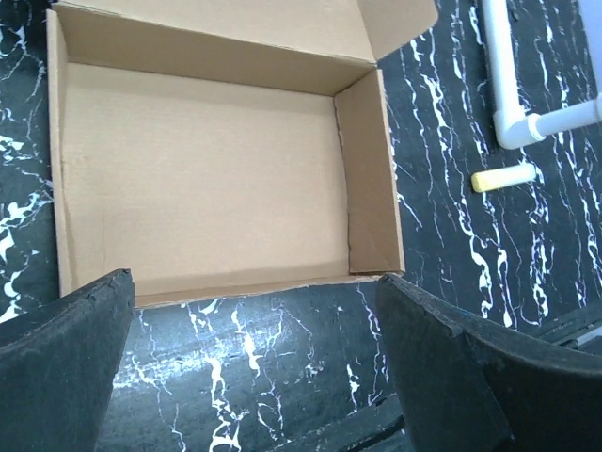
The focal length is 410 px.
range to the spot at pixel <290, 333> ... 0.356m.
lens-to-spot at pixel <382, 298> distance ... 0.144m.
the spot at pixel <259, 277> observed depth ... 0.345m.
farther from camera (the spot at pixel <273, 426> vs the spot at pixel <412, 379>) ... The spot at pixel <273, 426>.
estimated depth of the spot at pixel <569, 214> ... 0.621m.
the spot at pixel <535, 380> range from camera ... 0.067m.
